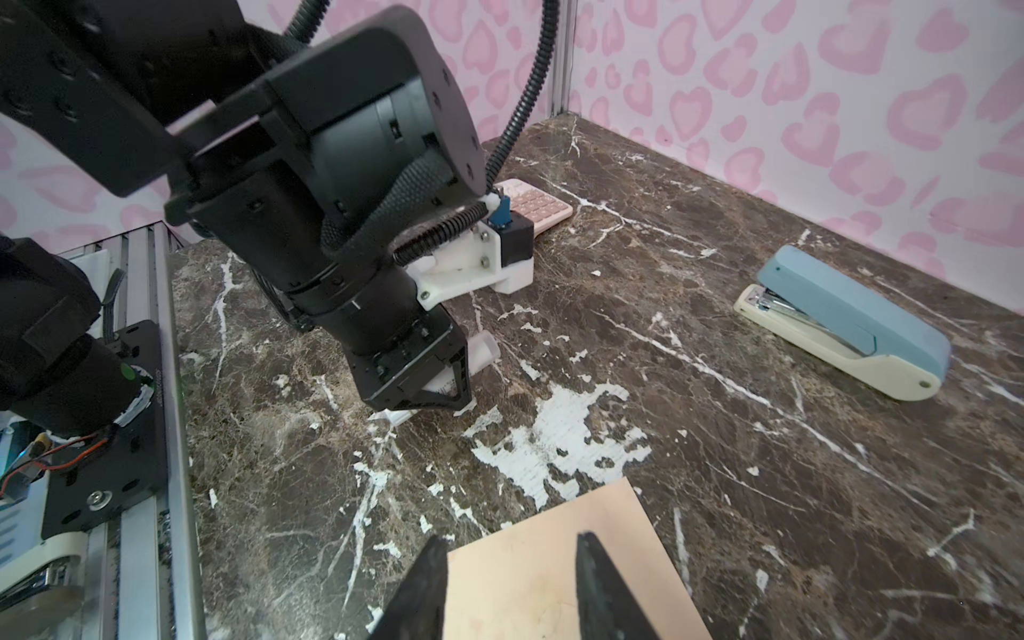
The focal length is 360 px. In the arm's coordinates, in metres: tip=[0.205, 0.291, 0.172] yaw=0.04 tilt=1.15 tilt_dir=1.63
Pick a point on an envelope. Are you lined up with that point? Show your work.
Envelope: pixel (532, 598)
Going straight down, the gripper lands at: (519, 586)
Gap right in the image ≈ 0.008 m
Gap up in the image ≈ -0.005 m
Image right, in the arm's axes = (cos(yaw), sin(yaw)) = (cos(0.04), sin(0.04)) = (0.999, 0.040)
Image up, in the arm's axes = (-sin(yaw), cos(yaw)) = (-0.040, 0.999)
Move = gap right × image right + gap up × image up = 0.008 × (0.999, 0.040) + (-0.005) × (-0.040, 0.999) = (0.008, -0.005) m
New position = tip + move = (0.205, 0.291) + (0.008, -0.005) = (0.213, 0.286) m
Distance to move = √(0.008² + (-0.005)²) = 0.009 m
Lined up (within 0.02 m)? 0.009 < 0.02, so yes
